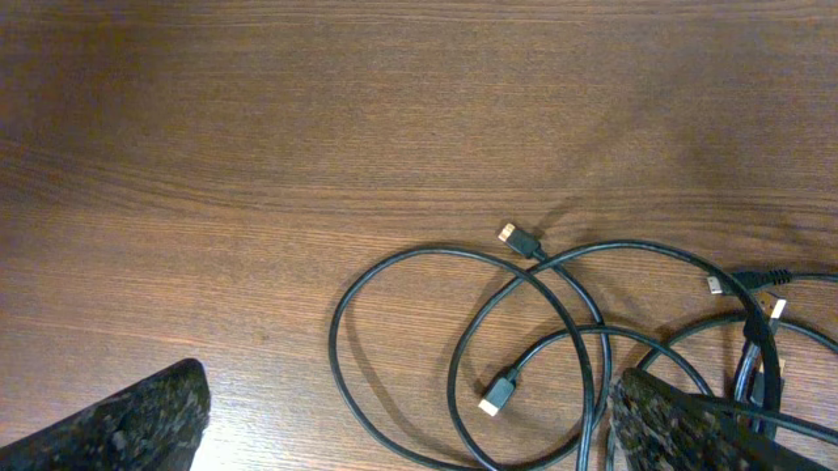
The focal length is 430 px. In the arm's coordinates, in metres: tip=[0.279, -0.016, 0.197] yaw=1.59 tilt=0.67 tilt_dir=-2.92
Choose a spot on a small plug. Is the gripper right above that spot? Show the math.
Small plug: pixel (502, 387)
Spot straight below the gripper: (463, 342)
Gap right in the image ≈ 0.025 m
Gap up in the image ≈ -0.028 m
Image right, in the arm's axes = (cos(yaw), sin(yaw)) = (cos(1.59), sin(1.59)) = (-0.019, 1.000)
Image up, in the arm's axes = (-sin(yaw), cos(yaw)) = (-1.000, -0.019)
Move = gap right * image right + gap up * image up = 0.025 * (-0.019, 1.000) + (-0.028) * (-1.000, -0.019) = (0.028, 0.026) m
Goal = tip + move = (0.279, -0.016) + (0.028, 0.026) = (0.307, 0.010) m
Distance to move = sqrt(0.028^2 + 0.026^2) = 0.038 m
Lined up (within 0.02 m)? 0.038 >= 0.02, so no
